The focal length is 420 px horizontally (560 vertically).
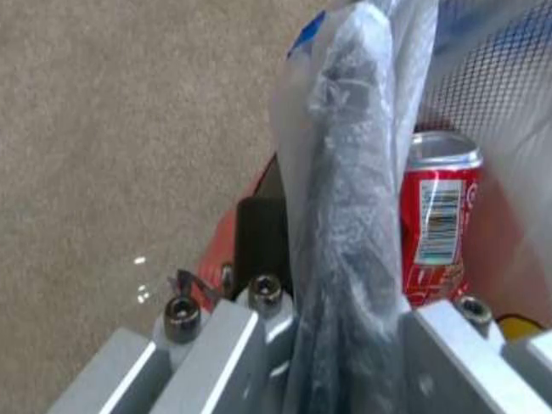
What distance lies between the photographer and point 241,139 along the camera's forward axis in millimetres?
496

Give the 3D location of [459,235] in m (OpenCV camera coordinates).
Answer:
(0.082, 0.009, 0.190)

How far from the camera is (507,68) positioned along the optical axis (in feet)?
0.60

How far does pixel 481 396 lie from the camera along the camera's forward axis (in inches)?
2.62

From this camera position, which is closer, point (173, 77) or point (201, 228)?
point (201, 228)

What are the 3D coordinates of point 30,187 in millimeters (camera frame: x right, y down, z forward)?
(-242, -14, 397)

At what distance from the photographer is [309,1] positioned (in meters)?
0.62

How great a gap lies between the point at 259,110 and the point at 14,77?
0.28 meters

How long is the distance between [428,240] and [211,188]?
12.13 inches

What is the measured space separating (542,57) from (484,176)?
0.156 feet

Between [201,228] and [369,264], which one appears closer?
[369,264]

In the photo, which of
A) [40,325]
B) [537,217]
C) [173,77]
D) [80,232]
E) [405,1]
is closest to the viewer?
[405,1]

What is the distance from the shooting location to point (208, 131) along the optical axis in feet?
1.59

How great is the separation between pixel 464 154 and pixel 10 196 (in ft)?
1.30

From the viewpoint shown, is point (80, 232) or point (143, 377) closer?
point (143, 377)

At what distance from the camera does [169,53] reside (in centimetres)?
50.4

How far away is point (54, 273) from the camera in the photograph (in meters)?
0.38

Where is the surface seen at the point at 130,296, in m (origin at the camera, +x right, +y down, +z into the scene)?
(-0.141, 0.065, 0.396)

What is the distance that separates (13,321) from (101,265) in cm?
8.1

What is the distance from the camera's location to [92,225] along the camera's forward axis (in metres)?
0.41

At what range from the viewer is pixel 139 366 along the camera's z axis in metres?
0.08

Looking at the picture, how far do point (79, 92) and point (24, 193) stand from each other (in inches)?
4.15

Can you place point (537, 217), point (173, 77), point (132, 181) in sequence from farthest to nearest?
1. point (173, 77)
2. point (132, 181)
3. point (537, 217)
